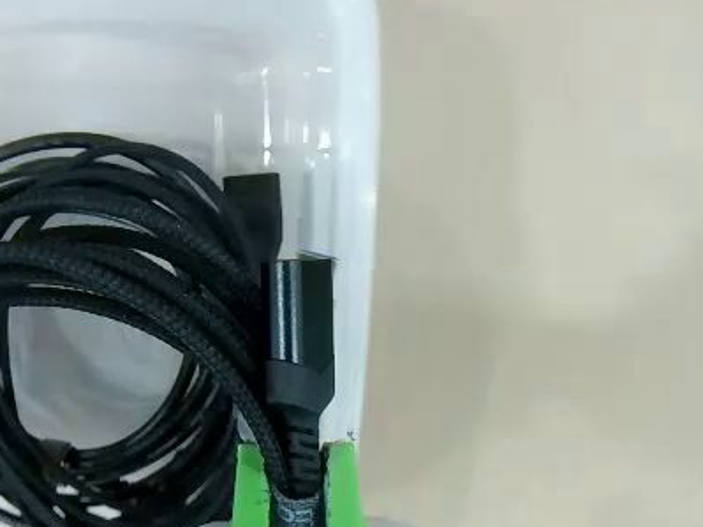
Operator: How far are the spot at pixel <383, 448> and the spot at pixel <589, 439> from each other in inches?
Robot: ~4.7 inches.
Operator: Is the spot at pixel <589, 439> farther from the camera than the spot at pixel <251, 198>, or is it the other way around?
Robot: The spot at pixel <589, 439>.
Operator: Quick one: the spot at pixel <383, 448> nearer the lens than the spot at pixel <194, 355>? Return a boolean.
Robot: False
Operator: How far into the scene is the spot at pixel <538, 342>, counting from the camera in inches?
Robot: ~12.4 inches.
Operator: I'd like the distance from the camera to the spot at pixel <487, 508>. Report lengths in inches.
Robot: ~13.0 inches.
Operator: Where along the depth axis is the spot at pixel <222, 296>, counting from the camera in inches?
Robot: ~6.0 inches.
